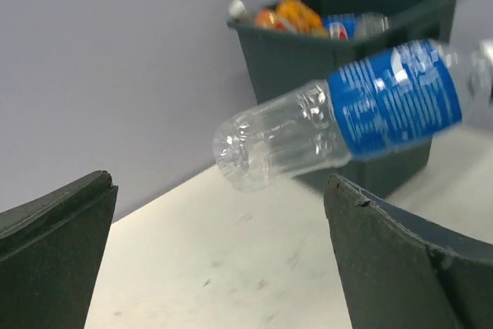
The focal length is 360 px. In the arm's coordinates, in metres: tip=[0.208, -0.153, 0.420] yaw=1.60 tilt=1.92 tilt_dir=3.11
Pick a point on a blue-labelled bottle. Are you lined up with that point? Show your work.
Blue-labelled bottle: at (397, 97)
Spot straight below the gripper: below the picture
Gap right in the picture ≈ 0.105 m
Gap up in the picture ≈ 0.080 m
Picture right, in the arm's axes = (cos(yaw), sin(yaw)) = (cos(1.60), sin(1.60)) = (-0.029, 1.000)
Picture up, in the arm's axes = (-sin(yaw), cos(yaw)) = (-1.000, -0.029)
Move = gap right * picture right + gap up * picture up = 0.105 * (-0.029, 1.000) + 0.080 * (-1.000, -0.029) = (-0.083, 0.103) m
Goal = tip + move = (0.208, -0.153) + (-0.083, 0.103) = (0.125, -0.050) m
Distance to move = sqrt((-0.083)^2 + 0.103^2) = 0.132 m
Lined up (within 0.02 m)? 0.132 >= 0.02, so no
